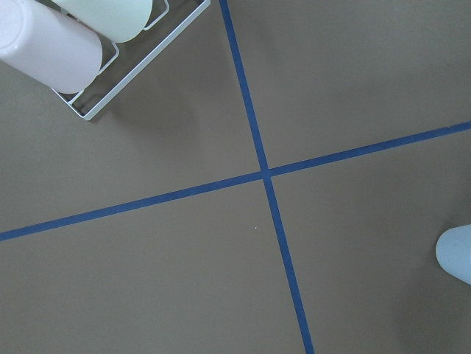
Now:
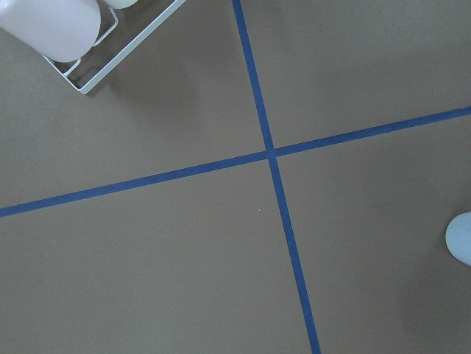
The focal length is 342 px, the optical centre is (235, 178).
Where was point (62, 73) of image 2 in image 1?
[67, 101]
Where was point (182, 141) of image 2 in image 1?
[180, 163]
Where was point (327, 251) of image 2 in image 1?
[322, 266]
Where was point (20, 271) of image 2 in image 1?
[26, 290]
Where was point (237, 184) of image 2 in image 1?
[234, 203]
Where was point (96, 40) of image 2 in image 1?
[100, 69]
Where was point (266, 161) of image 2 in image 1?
[261, 180]
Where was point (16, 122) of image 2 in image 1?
[23, 148]
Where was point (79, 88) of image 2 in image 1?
[82, 115]
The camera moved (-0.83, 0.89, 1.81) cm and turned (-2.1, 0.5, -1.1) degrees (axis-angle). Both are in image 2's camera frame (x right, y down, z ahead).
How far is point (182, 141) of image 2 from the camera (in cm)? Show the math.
Same point in image 1: (180, 163)
Lens distortion: small
Corrected for the turn = (180, 163) rotated by (2.1, -0.5, 1.1) degrees = (177, 149)
Parallax in y = 149 - 141 = 8 px, too small to triangulate
Depth by eye ~ 40.9 cm
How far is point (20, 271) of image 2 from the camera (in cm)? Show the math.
Same point in image 1: (26, 290)
Lens distortion: small
Corrected for the turn = (26, 290) rotated by (2.1, -0.5, 1.1) degrees = (22, 273)
Parallax in x = 22 - 20 = 2 px, too small to triangulate
Depth by eye ~ 40.3 cm
